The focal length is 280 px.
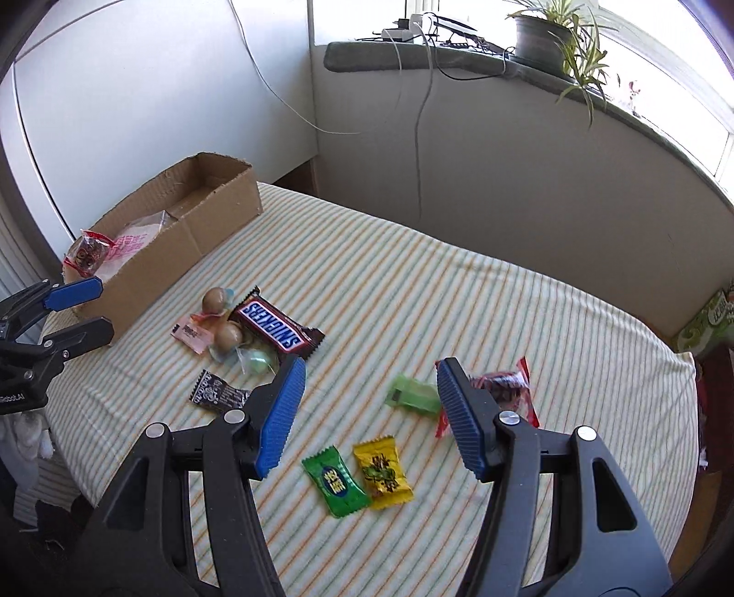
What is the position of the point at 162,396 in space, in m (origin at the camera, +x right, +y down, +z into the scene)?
(-0.168, 0.087, 0.173)

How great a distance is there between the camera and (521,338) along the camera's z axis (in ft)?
0.69

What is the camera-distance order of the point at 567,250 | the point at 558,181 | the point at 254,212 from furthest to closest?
1. the point at 567,250
2. the point at 558,181
3. the point at 254,212

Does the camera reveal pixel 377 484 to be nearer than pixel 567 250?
Yes

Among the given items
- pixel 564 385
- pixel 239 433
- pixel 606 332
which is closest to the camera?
pixel 239 433

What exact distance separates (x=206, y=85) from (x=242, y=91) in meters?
0.09

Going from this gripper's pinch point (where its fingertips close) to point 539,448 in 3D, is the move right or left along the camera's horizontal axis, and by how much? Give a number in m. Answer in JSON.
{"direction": "right", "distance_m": 0.044}

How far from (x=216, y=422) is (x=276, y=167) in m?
0.66

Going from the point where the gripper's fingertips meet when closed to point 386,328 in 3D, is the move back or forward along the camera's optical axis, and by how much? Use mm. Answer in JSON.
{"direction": "forward", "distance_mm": 92}

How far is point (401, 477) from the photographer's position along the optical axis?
14.5 cm

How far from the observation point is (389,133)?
557mm

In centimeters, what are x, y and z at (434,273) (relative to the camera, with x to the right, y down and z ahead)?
(6.1, -1.5, 25.6)

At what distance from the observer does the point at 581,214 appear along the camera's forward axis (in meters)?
0.44

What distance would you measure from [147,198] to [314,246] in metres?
0.28

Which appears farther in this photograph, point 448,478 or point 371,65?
point 371,65

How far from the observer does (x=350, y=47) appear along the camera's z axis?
44.3 centimetres

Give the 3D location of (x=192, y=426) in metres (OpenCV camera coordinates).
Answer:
(-0.131, 0.102, 0.162)

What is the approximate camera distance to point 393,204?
0.69 metres

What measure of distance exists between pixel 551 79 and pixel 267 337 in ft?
1.88

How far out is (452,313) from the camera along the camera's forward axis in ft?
0.75

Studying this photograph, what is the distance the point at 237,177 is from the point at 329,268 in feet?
0.47

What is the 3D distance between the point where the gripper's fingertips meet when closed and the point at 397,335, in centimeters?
9.1

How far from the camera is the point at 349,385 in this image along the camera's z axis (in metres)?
0.19

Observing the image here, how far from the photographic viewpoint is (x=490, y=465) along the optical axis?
0.193ft

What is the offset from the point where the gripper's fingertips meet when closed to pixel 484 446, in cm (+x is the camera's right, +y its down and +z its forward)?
(3.1, 0.7, -6.5)

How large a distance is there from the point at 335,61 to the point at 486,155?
1.293 feet
